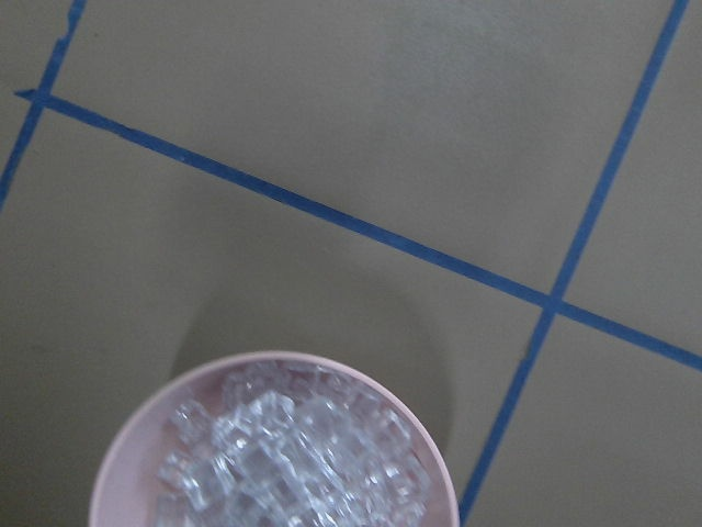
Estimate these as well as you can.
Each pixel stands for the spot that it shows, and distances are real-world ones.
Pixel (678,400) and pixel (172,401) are 0.353 m apart.
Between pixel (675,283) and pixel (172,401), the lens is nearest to pixel (172,401).
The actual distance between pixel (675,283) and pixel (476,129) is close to 0.183 m.
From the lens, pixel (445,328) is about 0.370 m away.
